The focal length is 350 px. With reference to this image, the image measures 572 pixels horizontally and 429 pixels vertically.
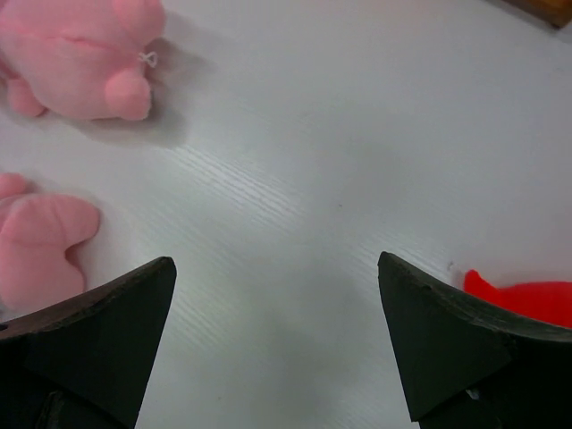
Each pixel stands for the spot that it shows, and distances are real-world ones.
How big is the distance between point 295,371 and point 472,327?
20.7 centimetres

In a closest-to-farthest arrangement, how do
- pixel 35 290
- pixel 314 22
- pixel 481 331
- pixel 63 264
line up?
pixel 481 331 < pixel 35 290 < pixel 63 264 < pixel 314 22

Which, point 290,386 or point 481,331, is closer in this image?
point 481,331

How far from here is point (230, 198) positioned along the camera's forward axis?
0.946 ft

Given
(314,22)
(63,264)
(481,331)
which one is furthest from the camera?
(314,22)

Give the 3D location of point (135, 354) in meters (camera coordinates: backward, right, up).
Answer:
(-0.110, -0.048, -0.043)

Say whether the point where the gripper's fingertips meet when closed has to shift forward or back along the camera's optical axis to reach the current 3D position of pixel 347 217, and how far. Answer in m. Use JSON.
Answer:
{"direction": "forward", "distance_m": 0.122}

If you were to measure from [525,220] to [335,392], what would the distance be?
0.185m

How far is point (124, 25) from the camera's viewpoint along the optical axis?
0.258m

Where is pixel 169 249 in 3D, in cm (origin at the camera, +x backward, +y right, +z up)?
(-28.9, -9.7, -2.7)

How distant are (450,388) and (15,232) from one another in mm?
275

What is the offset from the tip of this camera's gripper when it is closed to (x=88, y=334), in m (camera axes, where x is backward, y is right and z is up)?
(0.064, -0.043, -0.009)

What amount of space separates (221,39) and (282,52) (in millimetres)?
59

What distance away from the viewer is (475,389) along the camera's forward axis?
0.072m

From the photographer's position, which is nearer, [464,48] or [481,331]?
[481,331]

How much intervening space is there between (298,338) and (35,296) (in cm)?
19.0

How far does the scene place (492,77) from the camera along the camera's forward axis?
27.4cm

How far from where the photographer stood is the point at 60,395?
0.245ft

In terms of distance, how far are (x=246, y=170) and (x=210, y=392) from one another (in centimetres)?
17.4

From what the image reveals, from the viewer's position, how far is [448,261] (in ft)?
0.837

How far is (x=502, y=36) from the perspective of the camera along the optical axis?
0.278 meters

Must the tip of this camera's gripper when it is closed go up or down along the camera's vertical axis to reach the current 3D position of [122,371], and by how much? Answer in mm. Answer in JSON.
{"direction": "down", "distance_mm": 26}

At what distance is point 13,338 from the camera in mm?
66

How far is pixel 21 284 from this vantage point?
0.237 m

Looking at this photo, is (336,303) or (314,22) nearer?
(336,303)

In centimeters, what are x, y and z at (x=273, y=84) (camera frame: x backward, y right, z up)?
(-30.1, -1.2, 11.3)

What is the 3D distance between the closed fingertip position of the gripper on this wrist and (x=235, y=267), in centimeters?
13.5
